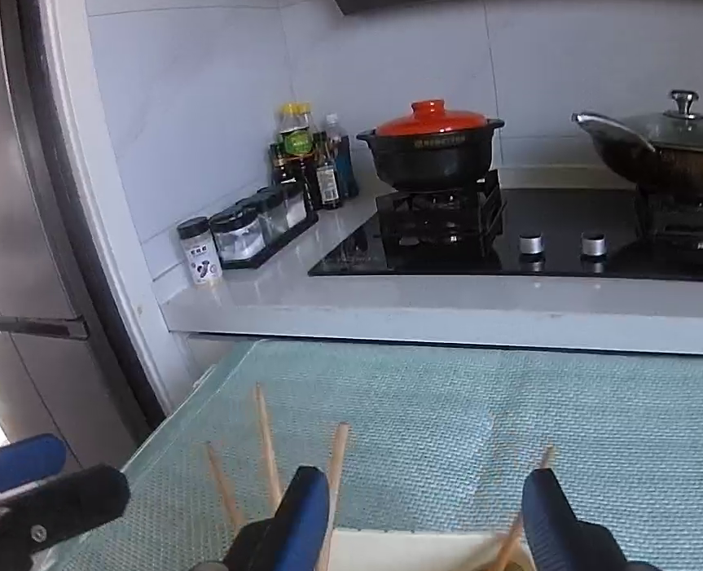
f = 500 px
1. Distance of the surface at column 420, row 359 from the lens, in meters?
About 0.606 m
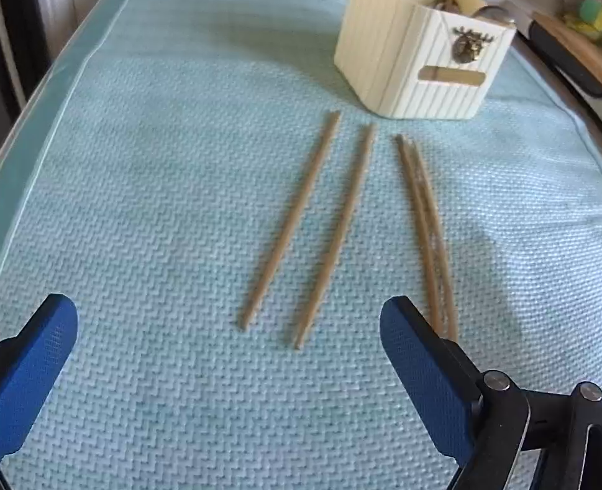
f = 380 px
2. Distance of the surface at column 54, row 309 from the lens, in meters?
About 0.093 m
